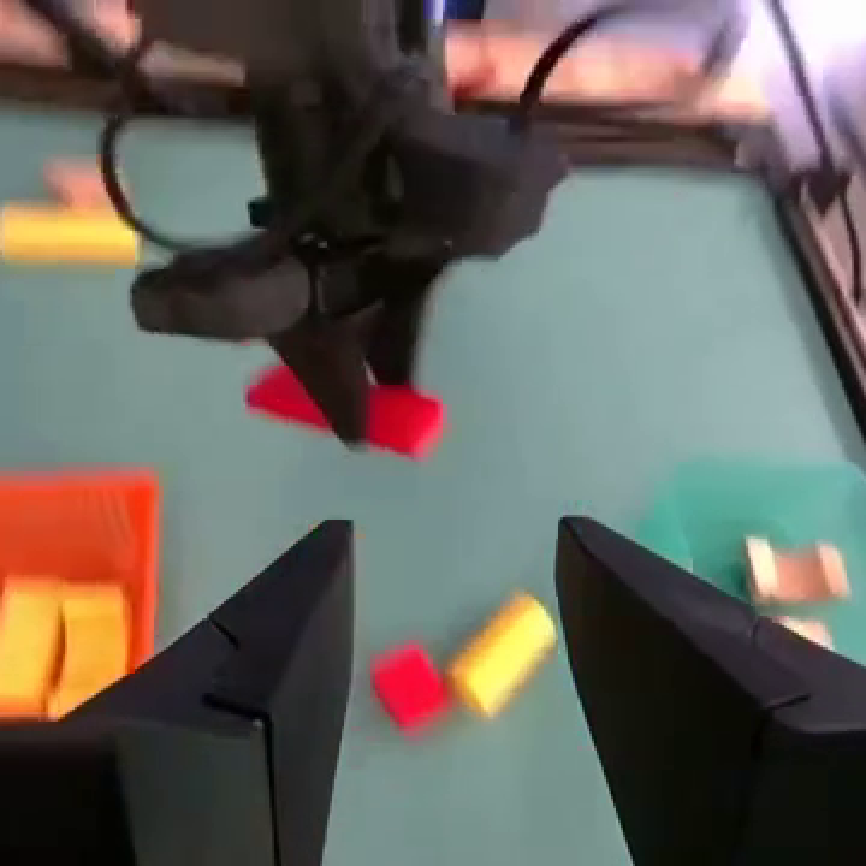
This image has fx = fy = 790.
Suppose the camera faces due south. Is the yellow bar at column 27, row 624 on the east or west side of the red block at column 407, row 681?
East.

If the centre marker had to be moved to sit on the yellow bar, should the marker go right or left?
Left.

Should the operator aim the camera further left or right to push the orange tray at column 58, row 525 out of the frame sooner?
Right.

